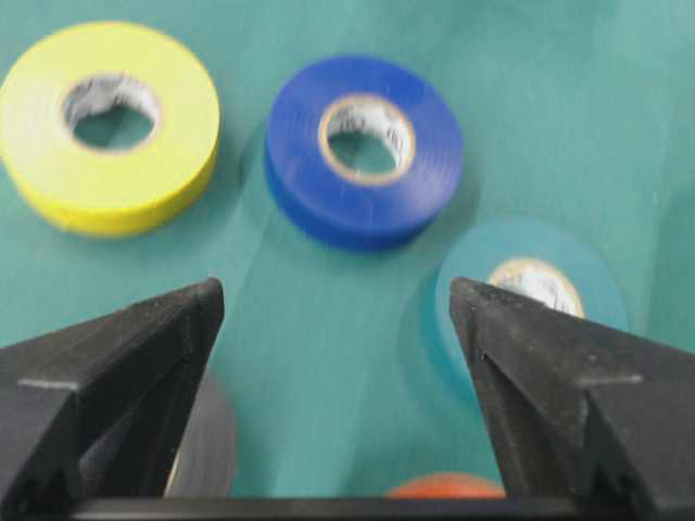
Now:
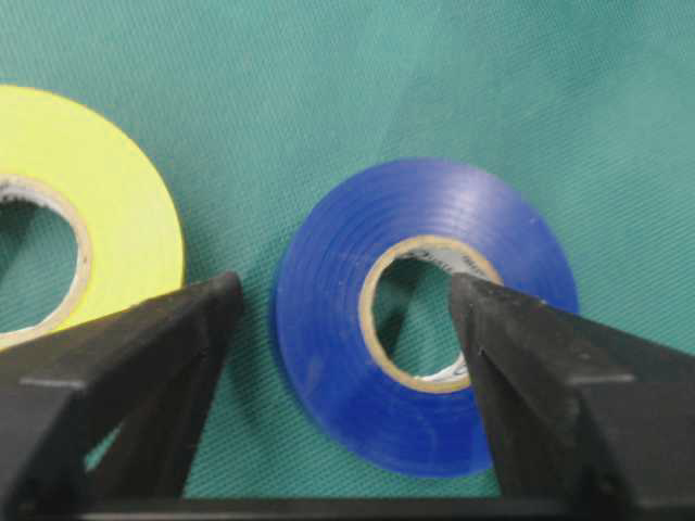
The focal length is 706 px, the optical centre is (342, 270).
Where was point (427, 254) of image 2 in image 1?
[365, 124]
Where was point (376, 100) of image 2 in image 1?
[328, 54]
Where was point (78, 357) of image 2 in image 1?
on the gripper
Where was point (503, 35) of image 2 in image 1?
[404, 18]
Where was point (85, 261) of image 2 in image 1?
[160, 121]
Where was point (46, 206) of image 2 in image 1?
[133, 109]
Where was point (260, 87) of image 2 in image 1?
[256, 48]
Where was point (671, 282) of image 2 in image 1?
[534, 152]
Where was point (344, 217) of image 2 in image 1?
[311, 96]
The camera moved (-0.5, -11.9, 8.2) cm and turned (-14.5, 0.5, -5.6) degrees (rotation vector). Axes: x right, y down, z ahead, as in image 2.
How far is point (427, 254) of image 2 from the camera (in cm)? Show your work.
Same point in image 1: (365, 124)
Lens distortion: small
With the camera's turn undone = (365, 124) rotated by (14.5, -0.5, 5.6) degrees = (385, -74)
Disparity in y = -74 - 254 = -328 px
Pixels from centre = -74 - 270 = -344 px
Depth = (focal length * move down - pixels from centre * move ahead) / disparity = (706 * (-11.9) - (-344) * 8.2) / (-328) = (-8401.4 - (-2820.8)) / (-328) = -5580.6 / (-328) = 17.0 cm
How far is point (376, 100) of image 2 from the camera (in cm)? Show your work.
Same point in image 1: (328, 54)
Lens distortion: small
With the camera's turn undone = (328, 54) rotated by (14.5, -0.5, 5.6) degrees = (353, -163)
Disparity in y = -163 - 100 = -263 px
Pixels from centre = -163 - 270 = -433 px
Depth = (focal length * move down - pixels from centre * move ahead) / disparity = (706 * (-11.9) - (-433) * 8.2) / (-263) = (-8401.4 - (-3550.6)) / (-263) = -4850.8 / (-263) = 18.4 cm
